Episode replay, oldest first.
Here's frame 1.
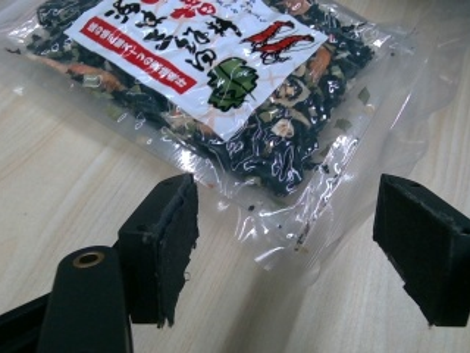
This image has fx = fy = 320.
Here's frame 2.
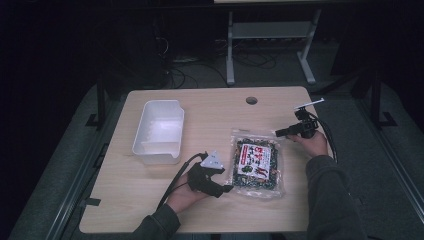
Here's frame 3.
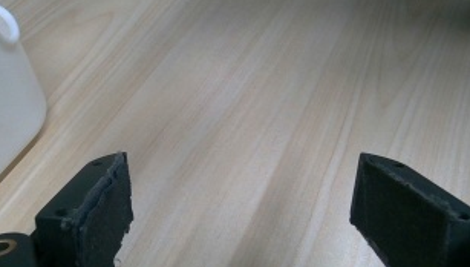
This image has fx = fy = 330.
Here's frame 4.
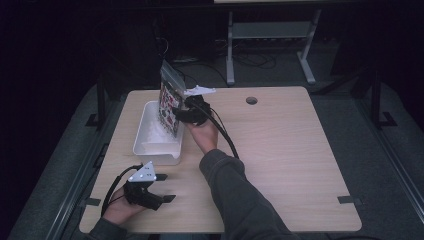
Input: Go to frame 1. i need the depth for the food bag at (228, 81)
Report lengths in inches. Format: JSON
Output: {"answer_in": 6.6}
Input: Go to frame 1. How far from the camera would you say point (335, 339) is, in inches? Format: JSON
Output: {"answer_in": 5.0}
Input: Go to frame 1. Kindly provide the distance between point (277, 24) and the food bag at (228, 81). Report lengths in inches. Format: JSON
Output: {"answer_in": 2.3}
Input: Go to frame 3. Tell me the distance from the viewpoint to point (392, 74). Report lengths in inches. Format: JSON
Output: {"answer_in": 7.9}
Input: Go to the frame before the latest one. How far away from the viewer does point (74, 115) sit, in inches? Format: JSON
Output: {"answer_in": 6.5}
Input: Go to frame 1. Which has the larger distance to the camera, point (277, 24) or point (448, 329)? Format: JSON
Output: {"answer": "point (277, 24)"}
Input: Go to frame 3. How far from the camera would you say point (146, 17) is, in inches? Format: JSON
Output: {"answer_in": 8.1}
